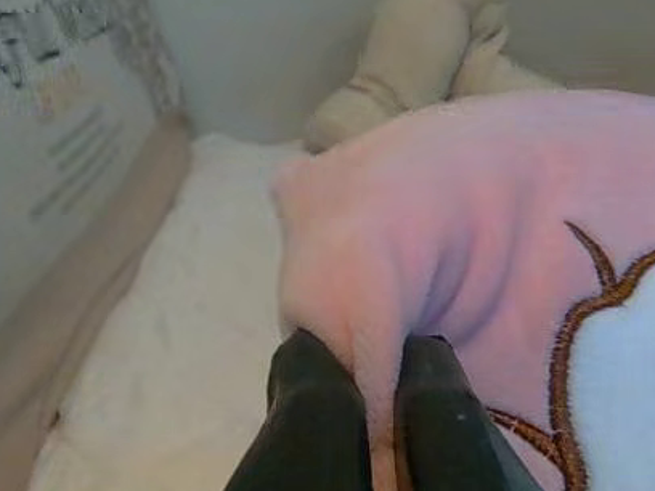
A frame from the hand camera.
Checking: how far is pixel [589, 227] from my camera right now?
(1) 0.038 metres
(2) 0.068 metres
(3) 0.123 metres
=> (3) 0.123 metres
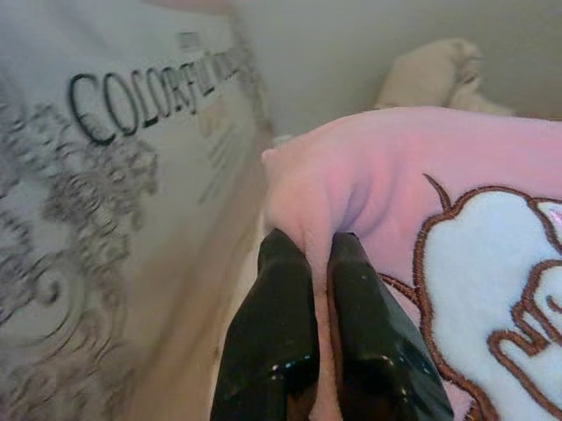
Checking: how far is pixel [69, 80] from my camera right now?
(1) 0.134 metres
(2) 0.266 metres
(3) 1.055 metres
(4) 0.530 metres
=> (2) 0.266 metres
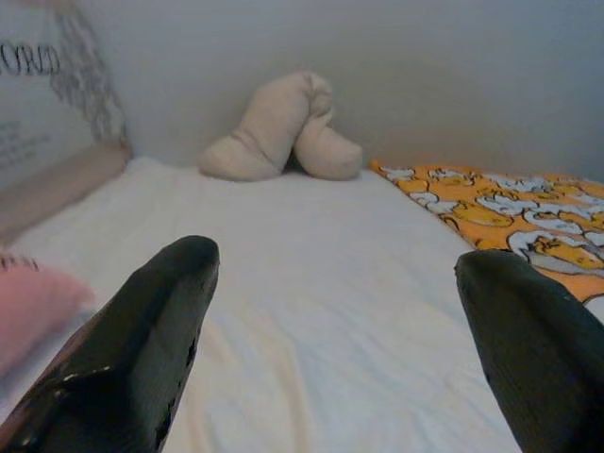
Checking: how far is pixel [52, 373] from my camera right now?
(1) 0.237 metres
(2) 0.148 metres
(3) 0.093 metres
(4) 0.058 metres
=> (4) 0.058 metres
